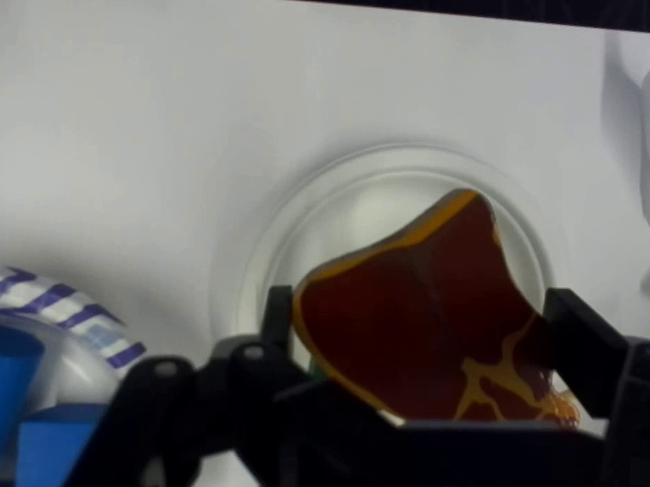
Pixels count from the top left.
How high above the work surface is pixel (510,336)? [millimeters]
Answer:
91
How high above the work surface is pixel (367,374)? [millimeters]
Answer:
95
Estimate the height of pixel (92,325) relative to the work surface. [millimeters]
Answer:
41
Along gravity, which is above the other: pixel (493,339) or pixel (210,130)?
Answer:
pixel (493,339)
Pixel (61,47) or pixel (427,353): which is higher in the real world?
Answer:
pixel (427,353)
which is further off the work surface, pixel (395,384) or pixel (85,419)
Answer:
pixel (395,384)
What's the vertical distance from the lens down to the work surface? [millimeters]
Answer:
233
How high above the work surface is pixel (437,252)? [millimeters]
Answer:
83
